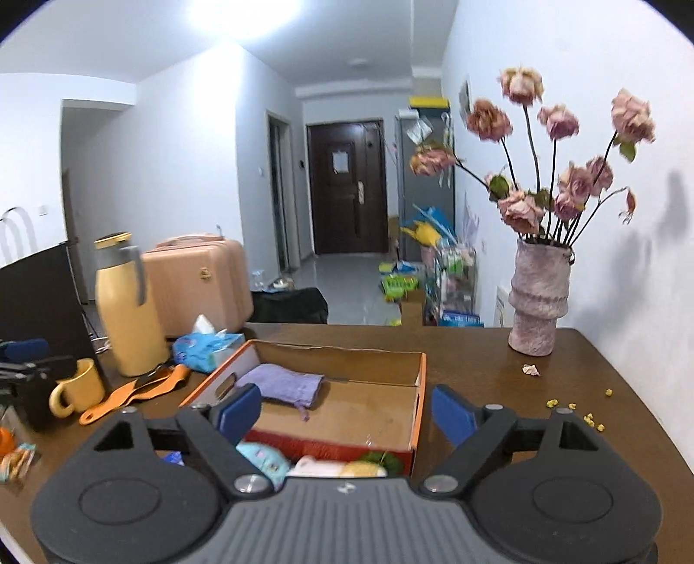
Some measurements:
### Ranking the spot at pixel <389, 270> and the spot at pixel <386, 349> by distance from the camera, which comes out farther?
The spot at pixel <389, 270>.

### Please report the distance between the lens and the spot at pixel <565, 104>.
About 0.62 m.

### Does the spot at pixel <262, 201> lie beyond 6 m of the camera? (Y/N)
N.

